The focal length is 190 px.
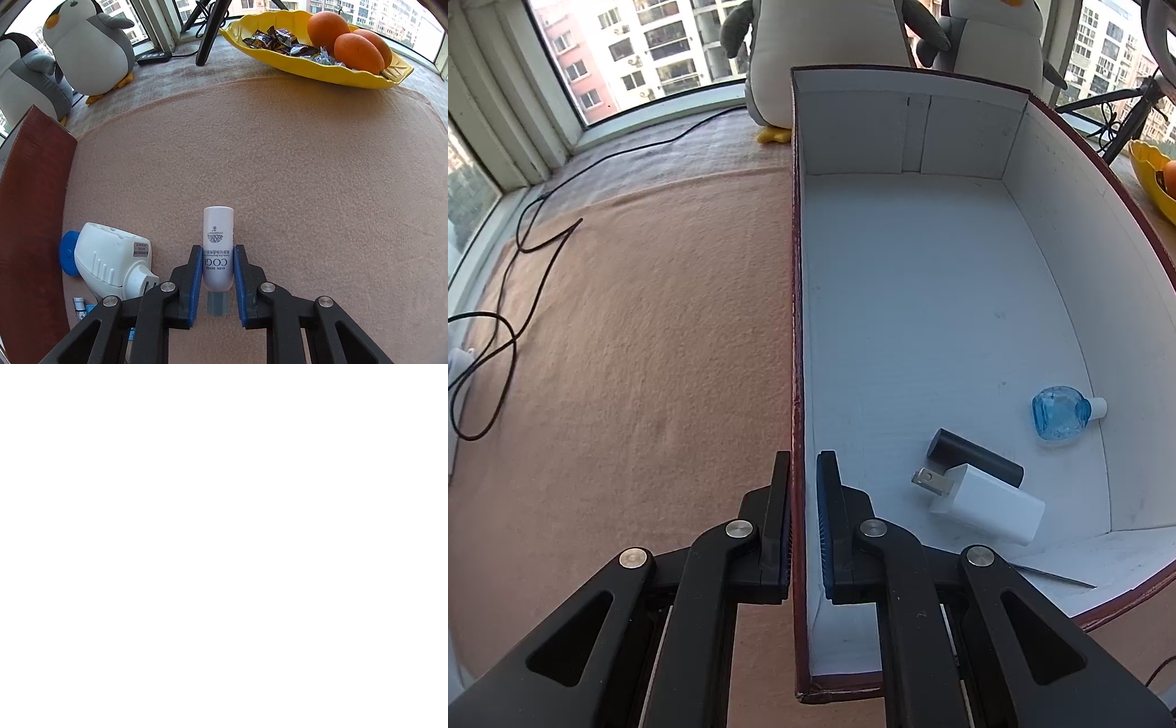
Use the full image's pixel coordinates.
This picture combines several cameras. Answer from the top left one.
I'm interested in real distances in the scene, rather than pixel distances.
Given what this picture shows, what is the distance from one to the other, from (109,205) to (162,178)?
0.216ft

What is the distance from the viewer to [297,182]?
0.150m

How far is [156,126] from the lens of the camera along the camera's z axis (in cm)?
20.1

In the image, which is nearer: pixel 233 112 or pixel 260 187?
pixel 260 187

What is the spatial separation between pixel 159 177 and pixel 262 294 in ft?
0.456

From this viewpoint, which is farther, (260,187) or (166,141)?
(166,141)

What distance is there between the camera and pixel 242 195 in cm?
15.3

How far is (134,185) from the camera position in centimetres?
17.3

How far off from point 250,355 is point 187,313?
9.7cm

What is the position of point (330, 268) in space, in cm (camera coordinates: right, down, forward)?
(8.3, 6.4, 11.8)

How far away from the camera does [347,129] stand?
165mm

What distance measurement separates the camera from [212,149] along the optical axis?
0.574 ft

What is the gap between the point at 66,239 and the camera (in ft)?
0.483

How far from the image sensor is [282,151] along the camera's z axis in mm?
163

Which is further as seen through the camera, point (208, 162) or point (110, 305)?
point (208, 162)

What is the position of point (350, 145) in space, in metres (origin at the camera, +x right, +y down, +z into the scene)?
(0.125, -0.039, 0.157)

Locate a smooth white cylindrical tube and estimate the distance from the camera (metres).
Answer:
[218, 250], 0.106 metres

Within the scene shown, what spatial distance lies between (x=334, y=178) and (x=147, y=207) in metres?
0.169
